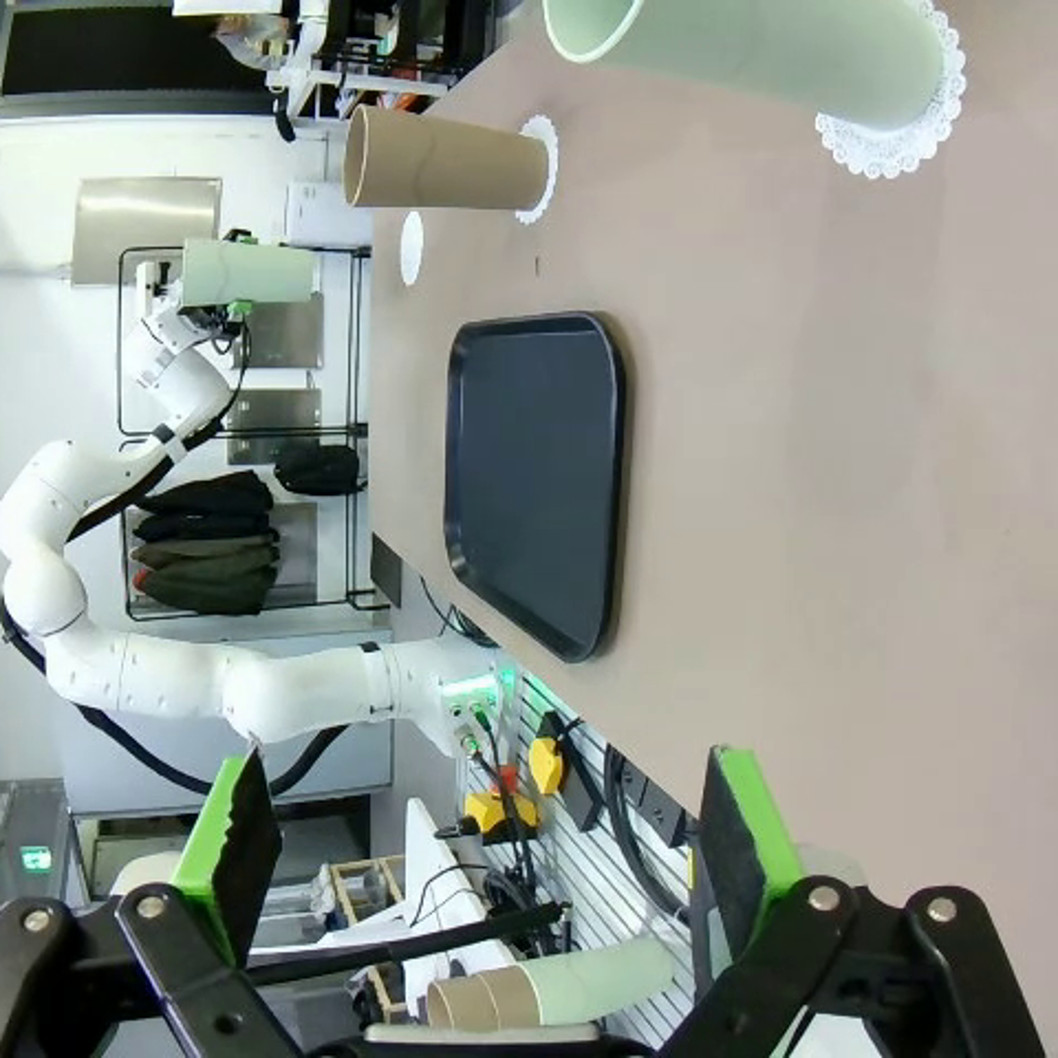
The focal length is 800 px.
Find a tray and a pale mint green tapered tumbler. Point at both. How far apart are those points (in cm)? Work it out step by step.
Tray: at (534, 450), depth ≈ 66.9 cm
Pale mint green tapered tumbler: at (862, 60), depth ≈ 24.0 cm
Offset across the image ≈ 14.1 cm
Depth offset = 66.9 - 24.0 = 42.9 cm
Straight-line distance = √(offset across the image² + depth offset²) = √(14.1² + 42.9²) = 45.2 cm
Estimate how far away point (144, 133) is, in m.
3.75
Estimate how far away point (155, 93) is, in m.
3.74
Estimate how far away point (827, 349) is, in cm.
35.3
